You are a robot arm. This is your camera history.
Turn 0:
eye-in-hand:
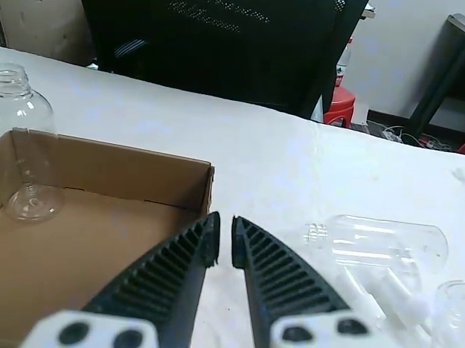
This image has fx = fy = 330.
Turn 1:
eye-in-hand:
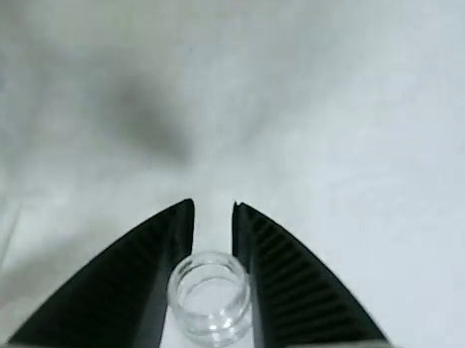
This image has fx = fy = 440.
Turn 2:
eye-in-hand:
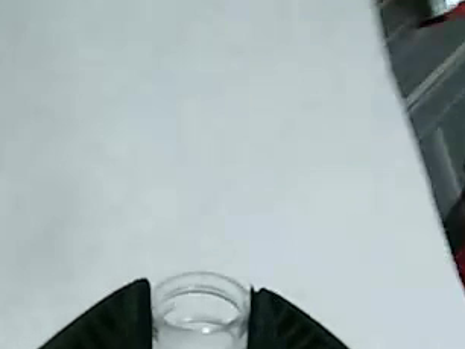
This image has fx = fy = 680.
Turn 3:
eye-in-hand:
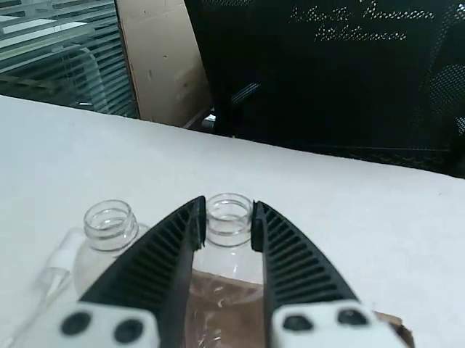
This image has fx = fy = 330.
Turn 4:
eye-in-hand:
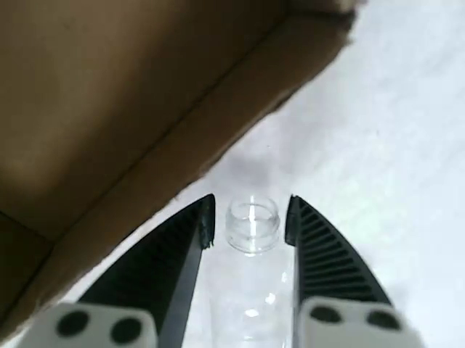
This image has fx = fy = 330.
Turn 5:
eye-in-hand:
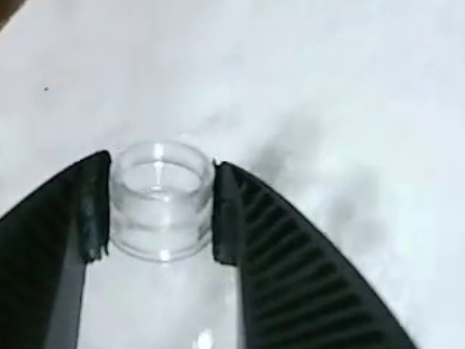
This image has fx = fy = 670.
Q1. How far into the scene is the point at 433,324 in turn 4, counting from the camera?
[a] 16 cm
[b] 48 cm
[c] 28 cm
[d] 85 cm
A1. [a] 16 cm

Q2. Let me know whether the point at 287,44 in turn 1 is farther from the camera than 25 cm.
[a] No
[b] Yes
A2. [a] No

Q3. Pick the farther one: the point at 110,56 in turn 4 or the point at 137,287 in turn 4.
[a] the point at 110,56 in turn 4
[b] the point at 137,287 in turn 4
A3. [a] the point at 110,56 in turn 4

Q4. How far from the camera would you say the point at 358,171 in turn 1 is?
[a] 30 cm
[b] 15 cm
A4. [b] 15 cm

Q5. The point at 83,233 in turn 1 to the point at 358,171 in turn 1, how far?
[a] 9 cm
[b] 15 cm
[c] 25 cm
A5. [a] 9 cm

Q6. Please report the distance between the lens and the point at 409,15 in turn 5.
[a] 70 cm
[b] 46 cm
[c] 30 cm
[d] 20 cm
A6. [d] 20 cm

